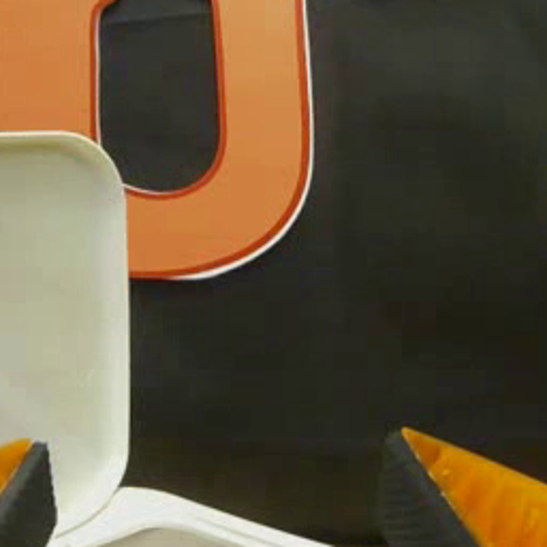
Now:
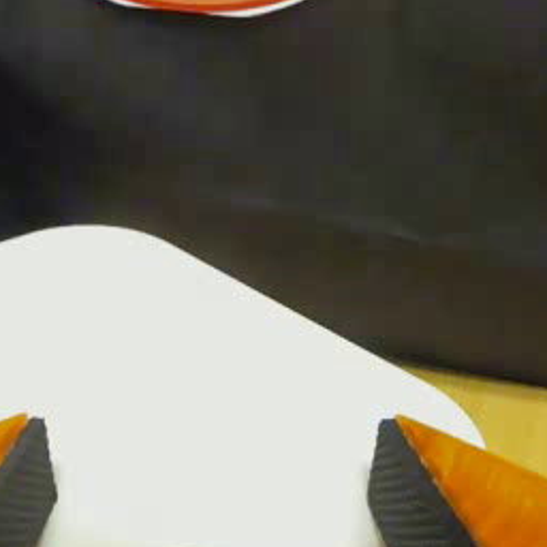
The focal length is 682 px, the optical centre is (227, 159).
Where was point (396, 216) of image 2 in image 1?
[375, 434]
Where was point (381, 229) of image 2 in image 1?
[363, 448]
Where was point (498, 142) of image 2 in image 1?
[458, 351]
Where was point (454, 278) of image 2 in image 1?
hidden
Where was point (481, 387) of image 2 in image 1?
out of view
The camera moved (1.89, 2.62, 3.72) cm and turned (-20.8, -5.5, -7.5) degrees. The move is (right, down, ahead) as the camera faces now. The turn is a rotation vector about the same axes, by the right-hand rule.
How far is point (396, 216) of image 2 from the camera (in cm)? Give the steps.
In image 1: (375, 434)
Lens distortion: too large to triangulate
Depth by eye ≈ 50.3 cm
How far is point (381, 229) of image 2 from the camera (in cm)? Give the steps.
In image 1: (363, 448)
Lens distortion: too large to triangulate
Depth by eye ≈ 51.1 cm
